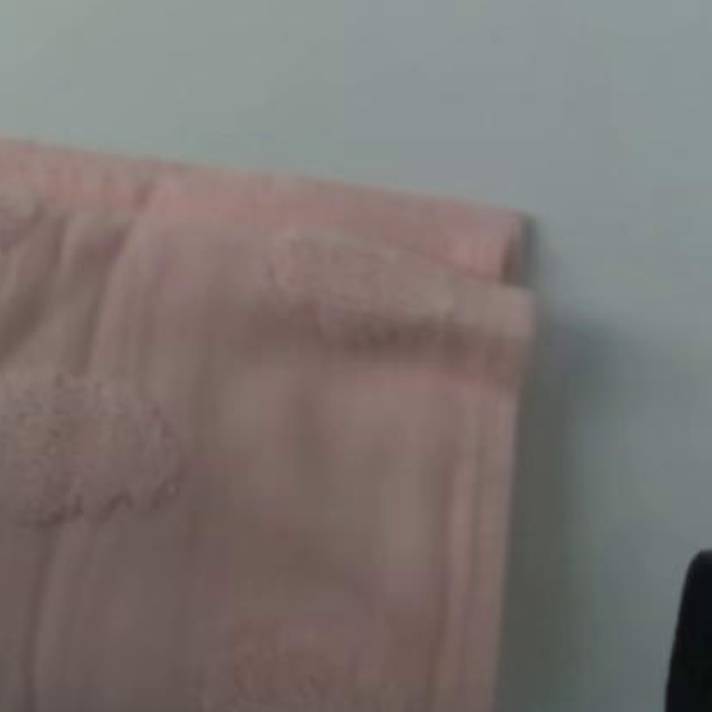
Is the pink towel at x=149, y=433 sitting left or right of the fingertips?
left

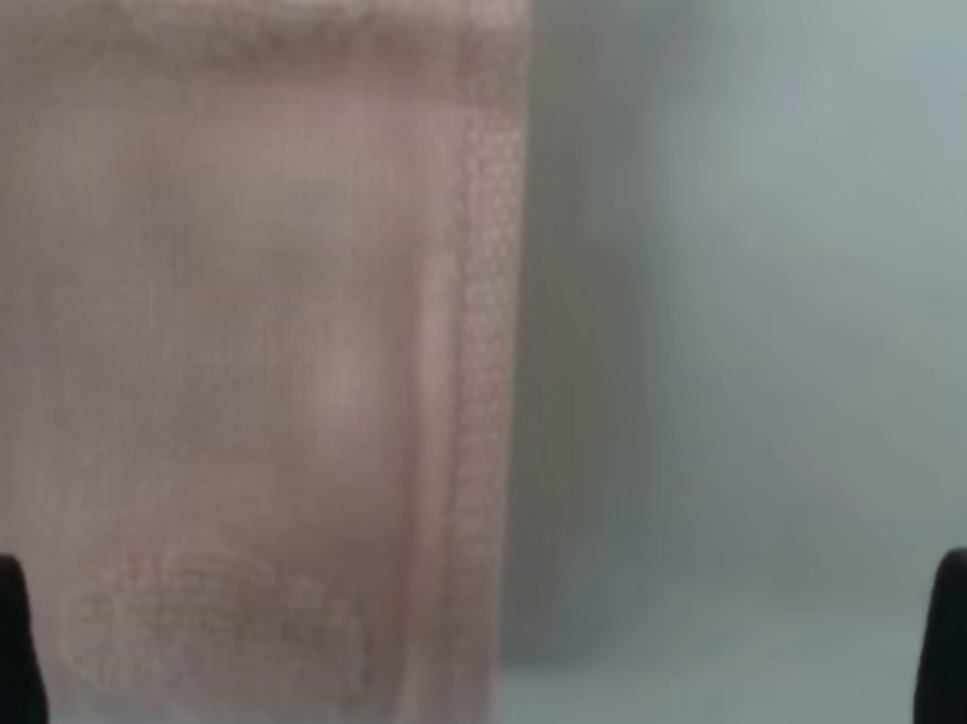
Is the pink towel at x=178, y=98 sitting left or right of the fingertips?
left

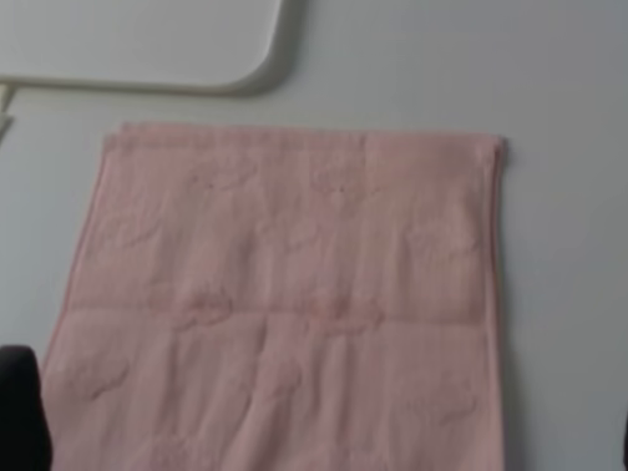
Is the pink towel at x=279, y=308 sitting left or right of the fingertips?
left

